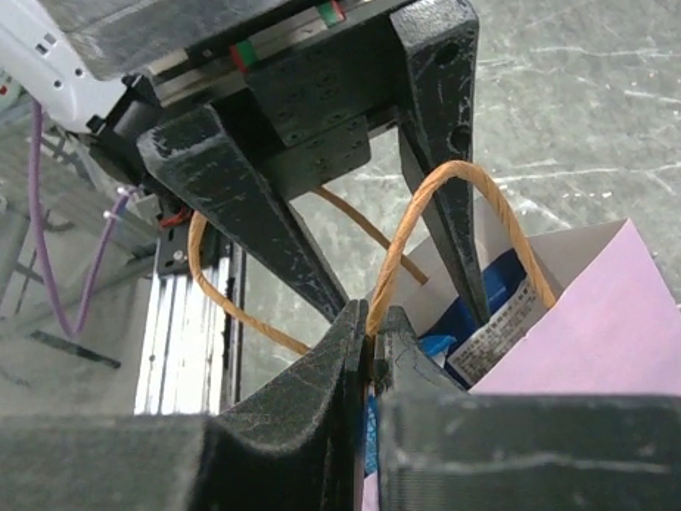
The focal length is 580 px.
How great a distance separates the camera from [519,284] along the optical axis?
0.23m

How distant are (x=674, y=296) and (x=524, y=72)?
250mm

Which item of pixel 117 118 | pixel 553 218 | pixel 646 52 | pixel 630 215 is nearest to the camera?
pixel 630 215

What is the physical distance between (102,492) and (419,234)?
17.93 inches

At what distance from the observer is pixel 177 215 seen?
60.9 cm

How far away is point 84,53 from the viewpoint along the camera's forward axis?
99 mm

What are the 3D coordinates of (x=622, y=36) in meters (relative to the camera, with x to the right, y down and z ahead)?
(0.249, -0.194, 0.483)

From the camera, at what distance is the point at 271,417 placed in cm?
8.0

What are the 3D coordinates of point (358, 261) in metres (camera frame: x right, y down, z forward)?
(0.017, 0.005, 0.499)

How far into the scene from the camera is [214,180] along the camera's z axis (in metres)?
0.16

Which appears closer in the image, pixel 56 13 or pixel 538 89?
pixel 56 13

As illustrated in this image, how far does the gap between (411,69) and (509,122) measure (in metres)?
0.37

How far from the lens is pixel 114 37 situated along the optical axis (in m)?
0.10

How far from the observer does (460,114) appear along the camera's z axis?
6.77 inches

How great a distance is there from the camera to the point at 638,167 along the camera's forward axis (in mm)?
421

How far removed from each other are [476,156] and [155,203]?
1.153 feet

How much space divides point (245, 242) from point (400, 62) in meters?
0.07

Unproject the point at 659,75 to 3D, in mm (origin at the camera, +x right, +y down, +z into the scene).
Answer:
(263, -148, 449)

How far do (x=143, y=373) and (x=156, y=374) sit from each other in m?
0.01

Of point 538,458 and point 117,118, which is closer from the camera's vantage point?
point 538,458

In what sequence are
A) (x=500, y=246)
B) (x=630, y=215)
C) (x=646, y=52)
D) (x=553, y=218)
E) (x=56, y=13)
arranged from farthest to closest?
(x=646, y=52) > (x=553, y=218) > (x=630, y=215) > (x=500, y=246) > (x=56, y=13)

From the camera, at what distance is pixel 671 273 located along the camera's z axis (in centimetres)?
37.5

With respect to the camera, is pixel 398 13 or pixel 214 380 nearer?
pixel 398 13
